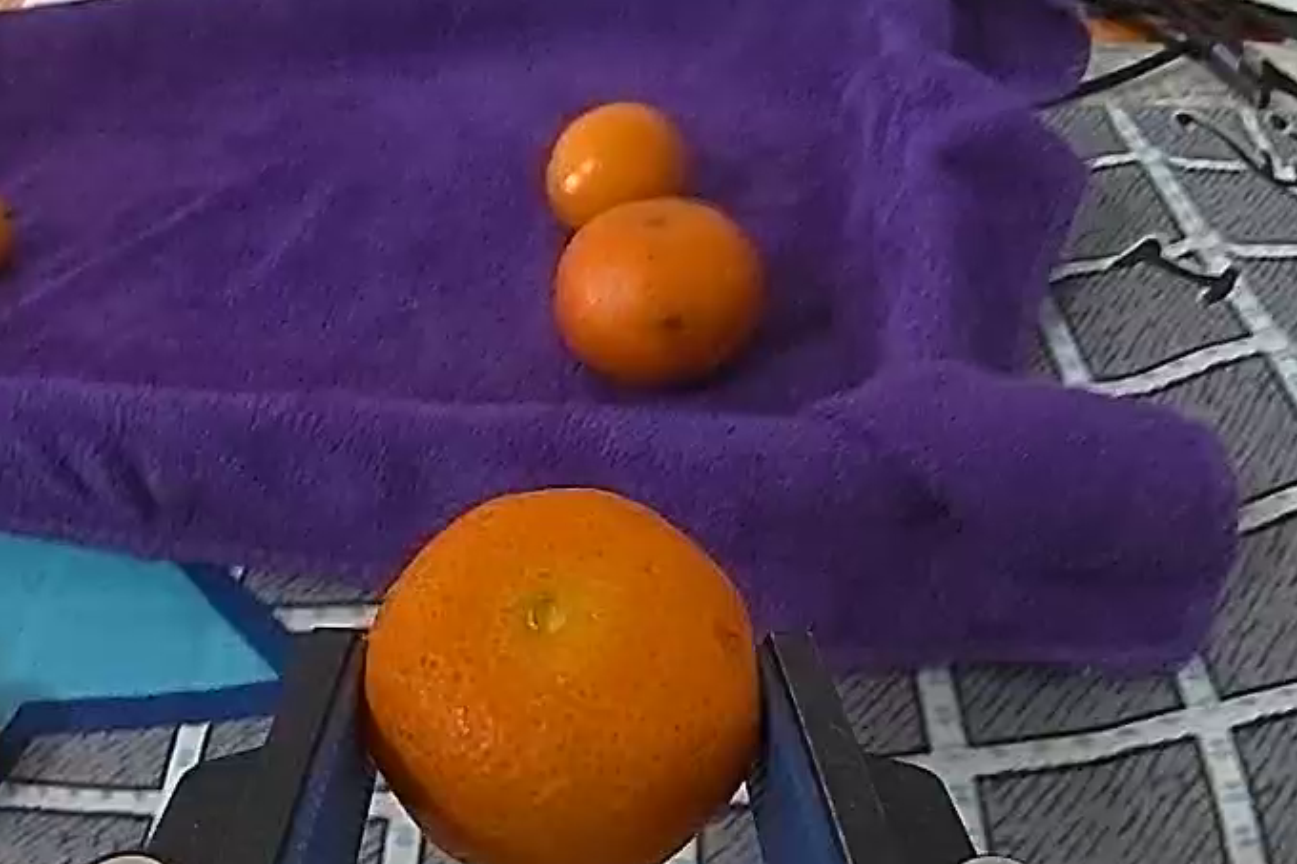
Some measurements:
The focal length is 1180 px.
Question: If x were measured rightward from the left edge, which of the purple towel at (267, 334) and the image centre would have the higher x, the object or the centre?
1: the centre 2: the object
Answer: 1

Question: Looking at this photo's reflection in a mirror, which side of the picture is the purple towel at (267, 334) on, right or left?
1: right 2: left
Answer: 1

